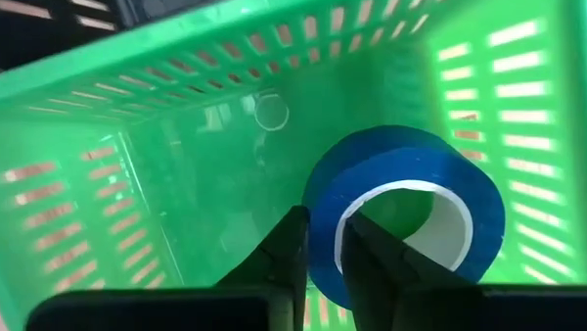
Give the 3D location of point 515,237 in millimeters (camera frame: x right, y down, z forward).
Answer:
(69, 22, 97)

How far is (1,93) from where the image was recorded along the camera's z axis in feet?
0.229

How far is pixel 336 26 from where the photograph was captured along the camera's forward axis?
8.2 centimetres

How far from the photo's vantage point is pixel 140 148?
0.127 meters

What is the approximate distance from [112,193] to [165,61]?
0.066m

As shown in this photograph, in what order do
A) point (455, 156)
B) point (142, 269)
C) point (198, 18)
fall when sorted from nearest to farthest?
point (198, 18) → point (455, 156) → point (142, 269)

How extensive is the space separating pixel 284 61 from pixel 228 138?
4.0 cm

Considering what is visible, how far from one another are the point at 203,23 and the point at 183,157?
7.4 cm

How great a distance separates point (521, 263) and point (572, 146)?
0.145 ft

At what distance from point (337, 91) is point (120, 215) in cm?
9.4

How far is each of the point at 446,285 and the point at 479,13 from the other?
72 mm

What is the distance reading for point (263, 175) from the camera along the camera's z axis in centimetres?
12.8

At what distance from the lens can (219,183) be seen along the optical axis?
13.0 cm

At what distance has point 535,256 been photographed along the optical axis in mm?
91

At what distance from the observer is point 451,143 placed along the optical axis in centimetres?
11.7

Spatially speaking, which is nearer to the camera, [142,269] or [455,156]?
[455,156]

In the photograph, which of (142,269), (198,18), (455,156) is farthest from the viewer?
(142,269)

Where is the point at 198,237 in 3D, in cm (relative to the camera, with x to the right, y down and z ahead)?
(-4.1, 3.1, 13.5)

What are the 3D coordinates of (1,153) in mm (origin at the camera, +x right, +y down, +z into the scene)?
(-78, -3, 84)

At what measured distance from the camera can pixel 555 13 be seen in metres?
0.065

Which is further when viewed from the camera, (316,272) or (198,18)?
(316,272)

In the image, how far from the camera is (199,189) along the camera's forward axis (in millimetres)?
131
